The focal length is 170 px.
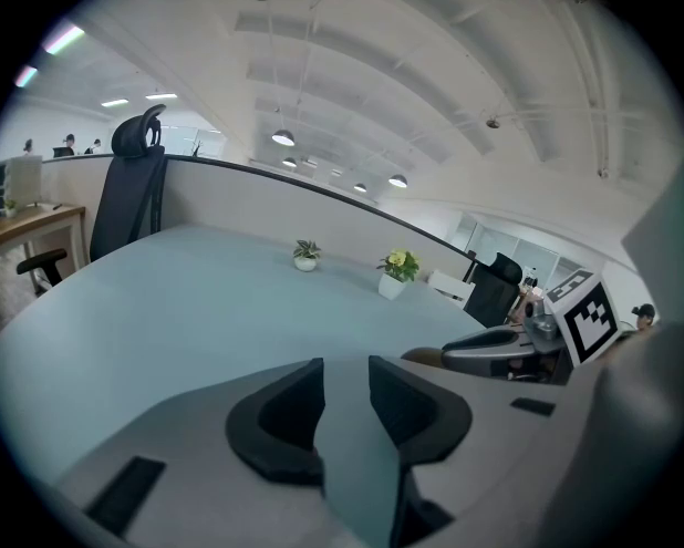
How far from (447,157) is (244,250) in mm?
4801

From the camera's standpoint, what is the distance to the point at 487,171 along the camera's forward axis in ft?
7.925

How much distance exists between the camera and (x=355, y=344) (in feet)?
0.872

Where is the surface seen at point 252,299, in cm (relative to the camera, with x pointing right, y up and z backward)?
(-16.1, -4.6, -28.0)

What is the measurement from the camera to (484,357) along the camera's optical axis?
0.407ft

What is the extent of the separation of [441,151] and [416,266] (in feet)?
14.438

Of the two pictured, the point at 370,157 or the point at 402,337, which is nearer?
the point at 402,337

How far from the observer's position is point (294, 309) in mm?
299

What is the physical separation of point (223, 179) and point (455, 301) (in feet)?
4.489

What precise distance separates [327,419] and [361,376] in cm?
7.9

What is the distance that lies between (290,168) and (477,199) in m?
5.326

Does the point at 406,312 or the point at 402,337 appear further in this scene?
the point at 406,312

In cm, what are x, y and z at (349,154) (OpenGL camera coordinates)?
(20.6, 364.2, -439.7)

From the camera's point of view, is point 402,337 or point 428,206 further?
point 428,206

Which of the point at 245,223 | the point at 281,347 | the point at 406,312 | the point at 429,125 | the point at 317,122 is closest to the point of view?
the point at 281,347

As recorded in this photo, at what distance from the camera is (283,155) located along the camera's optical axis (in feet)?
14.892

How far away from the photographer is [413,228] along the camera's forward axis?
78.3cm

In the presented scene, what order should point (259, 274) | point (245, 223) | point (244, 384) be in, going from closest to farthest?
1. point (244, 384)
2. point (259, 274)
3. point (245, 223)

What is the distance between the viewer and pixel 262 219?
0.589 metres

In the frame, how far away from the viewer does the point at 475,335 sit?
0.180 metres

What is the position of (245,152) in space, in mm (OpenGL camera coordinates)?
(-2956, 3687, -3955)

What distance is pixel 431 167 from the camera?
3.750m

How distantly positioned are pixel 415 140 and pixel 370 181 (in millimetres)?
2340
